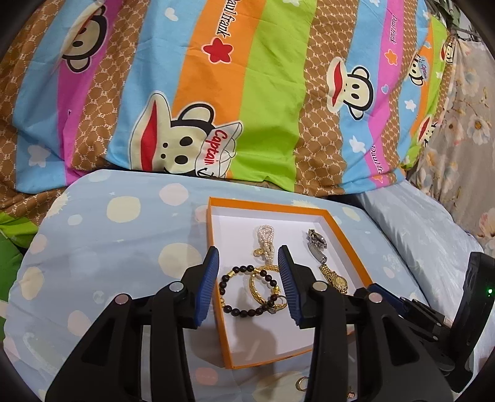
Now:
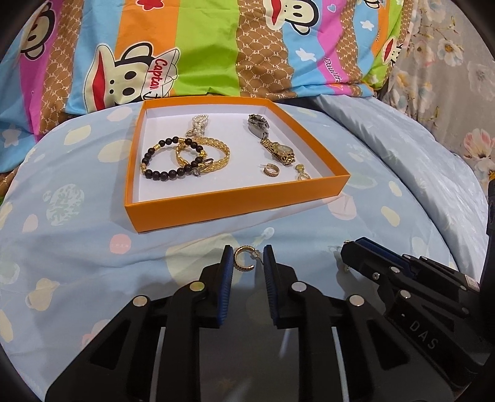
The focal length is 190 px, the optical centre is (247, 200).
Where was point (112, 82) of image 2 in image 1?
[165, 145]
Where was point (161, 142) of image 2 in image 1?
[235, 269]
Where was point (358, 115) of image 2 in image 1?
[395, 219]
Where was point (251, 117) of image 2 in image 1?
[311, 233]
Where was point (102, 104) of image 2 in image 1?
[149, 165]
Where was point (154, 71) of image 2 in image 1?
[211, 142]
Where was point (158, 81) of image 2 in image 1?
[214, 154]
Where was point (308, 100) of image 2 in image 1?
[352, 196]
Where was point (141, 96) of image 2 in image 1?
[196, 171]
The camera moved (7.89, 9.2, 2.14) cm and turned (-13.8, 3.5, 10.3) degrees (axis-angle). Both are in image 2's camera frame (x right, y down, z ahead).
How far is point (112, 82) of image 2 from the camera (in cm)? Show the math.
Same point in image 1: (165, 145)
Lens distortion: too large to triangulate
Depth ≈ 24.4 cm
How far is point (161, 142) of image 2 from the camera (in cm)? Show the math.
Same point in image 1: (235, 269)
Lens distortion: too large to triangulate
Depth ≈ 18.6 cm
